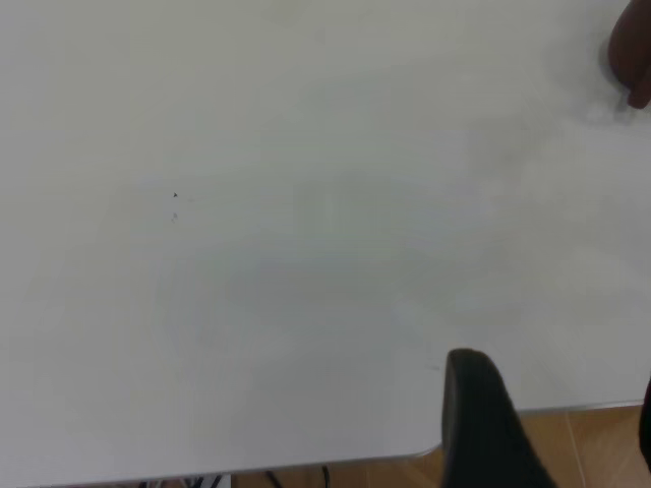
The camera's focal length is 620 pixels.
[request] For this image, determine the depth of the surface at (171,167).
[reply] The z-distance from the camera to the surface at (171,167) is 55.0 cm.
[request] For this image, determine the depth of the surface at (31,74).
[reply] The z-distance from the camera to the surface at (31,74) is 59.6 cm.
[request] For this image, determine the depth of the surface at (369,414).
[reply] The z-distance from the camera to the surface at (369,414) is 45.8 cm.
[request] For this image, determine the depth of the surface at (371,38).
[reply] The z-distance from the camera to the surface at (371,38) is 60.9 cm.
[request] For this image, determine the depth of the surface at (356,134).
[reply] The z-distance from the camera to the surface at (356,134) is 56.1 cm.
[request] For this image, determine the depth of the surface at (126,353).
[reply] The z-distance from the camera to the surface at (126,353) is 48.0 cm.
[request] what depth is the surface at (494,378) at
[reply] The distance from the camera to the surface at (494,378) is 10.8 cm.
[request] How far from the surface at (31,74) is the surface at (371,38)?
[reply] The actual distance between the surface at (371,38) and the surface at (31,74) is close to 32.6 cm.
